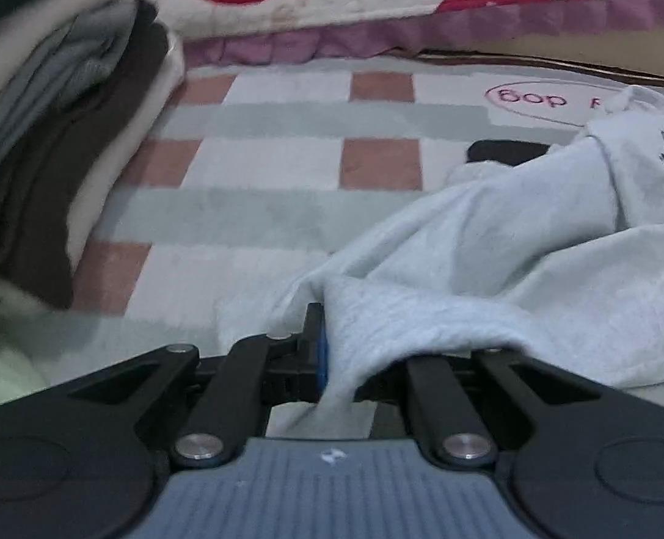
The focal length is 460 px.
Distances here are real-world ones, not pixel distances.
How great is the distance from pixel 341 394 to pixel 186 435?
46mm

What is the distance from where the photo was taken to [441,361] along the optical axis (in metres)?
0.098

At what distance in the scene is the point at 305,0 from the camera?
0.470m

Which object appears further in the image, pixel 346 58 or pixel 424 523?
pixel 346 58

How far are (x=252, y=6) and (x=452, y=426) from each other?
53.9 centimetres

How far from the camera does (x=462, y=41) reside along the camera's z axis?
49.1 centimetres

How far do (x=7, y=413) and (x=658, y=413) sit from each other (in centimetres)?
11.3

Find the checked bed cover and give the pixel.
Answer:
[264,173]

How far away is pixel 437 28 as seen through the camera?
0.481m

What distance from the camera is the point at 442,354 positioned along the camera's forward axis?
102mm

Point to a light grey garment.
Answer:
(570,271)

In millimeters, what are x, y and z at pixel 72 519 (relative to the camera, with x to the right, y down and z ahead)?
(-34, 33, 46)

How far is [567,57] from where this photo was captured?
0.495m

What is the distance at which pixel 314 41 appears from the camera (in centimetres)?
49.4

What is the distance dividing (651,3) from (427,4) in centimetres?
30.9

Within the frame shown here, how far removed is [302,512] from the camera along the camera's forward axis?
54 millimetres

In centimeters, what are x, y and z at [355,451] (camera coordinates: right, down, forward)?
(0.4, 2.8, 6.7)

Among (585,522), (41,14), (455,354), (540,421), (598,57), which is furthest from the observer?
(598,57)

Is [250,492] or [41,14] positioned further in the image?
[41,14]
